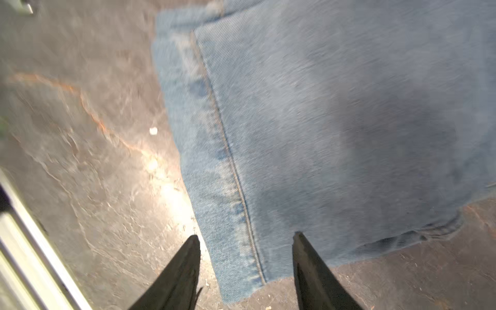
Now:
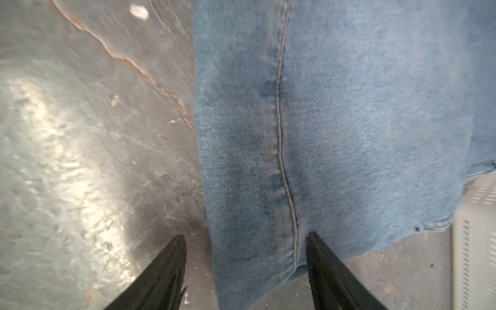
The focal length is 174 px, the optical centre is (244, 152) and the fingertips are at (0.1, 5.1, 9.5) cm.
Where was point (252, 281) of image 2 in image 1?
[230, 279]
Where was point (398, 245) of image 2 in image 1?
[444, 253]
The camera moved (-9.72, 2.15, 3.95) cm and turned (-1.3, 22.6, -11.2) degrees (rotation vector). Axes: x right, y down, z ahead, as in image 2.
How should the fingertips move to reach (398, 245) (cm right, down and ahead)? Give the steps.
Match in image 1: (444, 253)
Lens distortion: small
Corrected for the turn = (444, 253) rotated by (1.3, -22.6, 11.2) degrees = (314, 245)
Disparity in x = 314 − 398 = -84 px
Pixels from centre = 314 − 244 = 70 px
Depth = (focal length × move right − pixels from centre × move ahead) ÷ disparity = (174 × (-9.72) − 70 × 3.95) ÷ (-84) = (-1691.28 − 276.5) ÷ (-84) = -1967.78 ÷ (-84) = 23.4 cm
Right of the camera ≈ 20.8 cm
Down from the camera ≈ 11.7 cm
From the fingertips = (right, down, depth) − fingertips = (20.8, 11.7, 23.4) − (0.1, 5.1, 9.5) = (20.7, 6.6, 13.9) cm
Between the fingers? no
